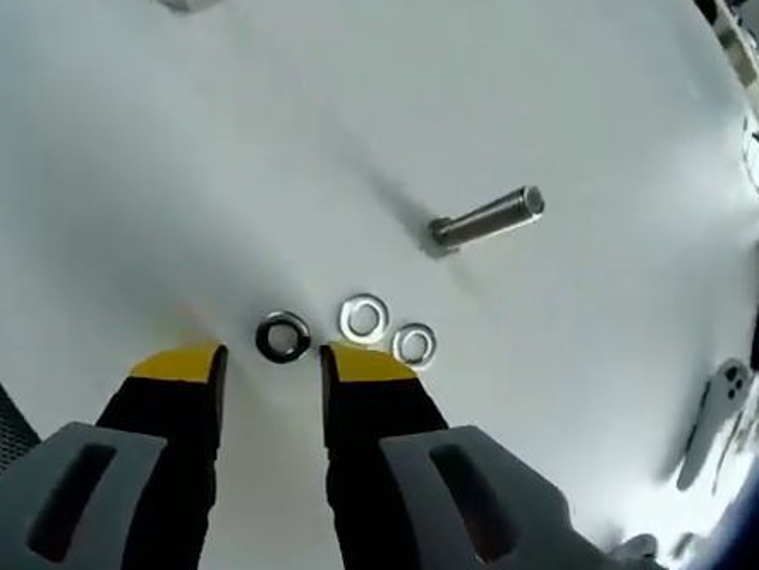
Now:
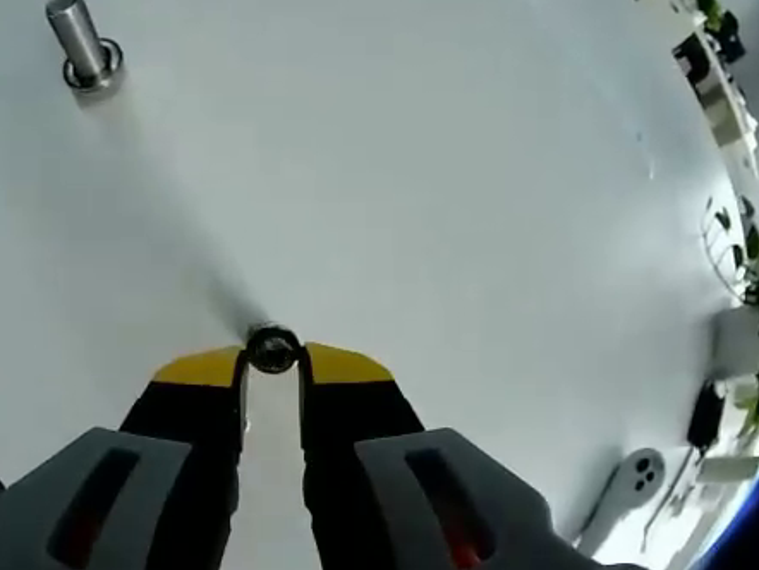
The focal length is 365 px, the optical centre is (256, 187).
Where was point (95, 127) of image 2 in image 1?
[200, 35]
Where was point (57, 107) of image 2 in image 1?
[146, 22]
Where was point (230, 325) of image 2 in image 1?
[403, 227]
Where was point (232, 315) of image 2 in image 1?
[403, 215]
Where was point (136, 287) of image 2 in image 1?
[286, 198]
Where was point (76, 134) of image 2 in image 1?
[177, 44]
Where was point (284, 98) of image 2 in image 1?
[396, 2]
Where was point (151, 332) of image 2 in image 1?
[313, 250]
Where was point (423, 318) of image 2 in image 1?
[566, 207]
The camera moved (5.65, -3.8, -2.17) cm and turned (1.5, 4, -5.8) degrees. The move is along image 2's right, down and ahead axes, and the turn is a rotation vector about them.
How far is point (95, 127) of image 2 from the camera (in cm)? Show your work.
Match in image 1: (200, 35)
Lens distortion: too large to triangulate
Depth ≈ 18.0 cm
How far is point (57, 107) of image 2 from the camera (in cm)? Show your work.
Match in image 1: (146, 22)
Lens distortion: too large to triangulate
Depth ≈ 18.2 cm
